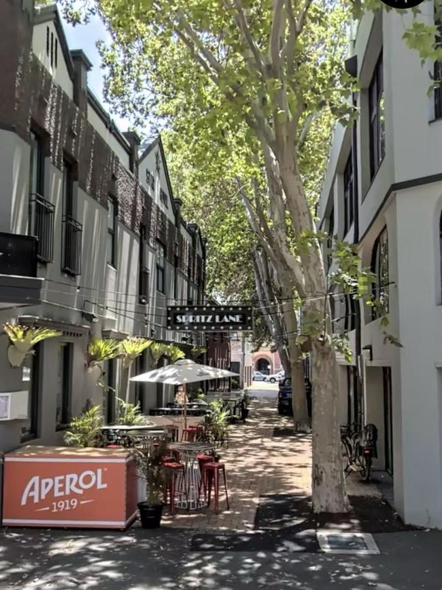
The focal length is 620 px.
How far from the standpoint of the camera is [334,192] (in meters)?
19.4

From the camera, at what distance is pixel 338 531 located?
8.05m

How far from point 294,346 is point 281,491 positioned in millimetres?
9883

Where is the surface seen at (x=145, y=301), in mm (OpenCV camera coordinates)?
(-2082, 187, 17078)

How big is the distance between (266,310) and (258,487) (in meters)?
13.7

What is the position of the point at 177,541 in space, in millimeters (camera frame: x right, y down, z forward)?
(-526, 2997, 7570)

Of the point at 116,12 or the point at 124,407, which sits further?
the point at 124,407

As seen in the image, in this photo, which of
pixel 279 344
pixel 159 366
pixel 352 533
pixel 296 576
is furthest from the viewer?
pixel 279 344

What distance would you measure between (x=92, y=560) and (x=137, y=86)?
1375 cm

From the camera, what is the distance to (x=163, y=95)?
16781 millimetres

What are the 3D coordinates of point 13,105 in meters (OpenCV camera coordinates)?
(-2.91, -2.66, 8.70)

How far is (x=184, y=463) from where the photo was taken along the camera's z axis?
976 centimetres

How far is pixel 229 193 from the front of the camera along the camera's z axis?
79.6 feet

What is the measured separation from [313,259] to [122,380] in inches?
290

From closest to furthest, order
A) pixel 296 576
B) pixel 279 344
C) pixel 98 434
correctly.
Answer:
pixel 296 576, pixel 98 434, pixel 279 344

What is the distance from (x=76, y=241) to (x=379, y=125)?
6158 mm

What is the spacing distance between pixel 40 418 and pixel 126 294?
18.3 ft

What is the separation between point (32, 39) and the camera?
953cm

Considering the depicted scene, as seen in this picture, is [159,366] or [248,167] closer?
[248,167]

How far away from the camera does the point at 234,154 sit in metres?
15.0

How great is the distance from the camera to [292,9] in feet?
28.3

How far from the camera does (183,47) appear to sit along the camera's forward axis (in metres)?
13.6

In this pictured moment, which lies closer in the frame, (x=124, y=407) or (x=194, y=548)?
(x=194, y=548)
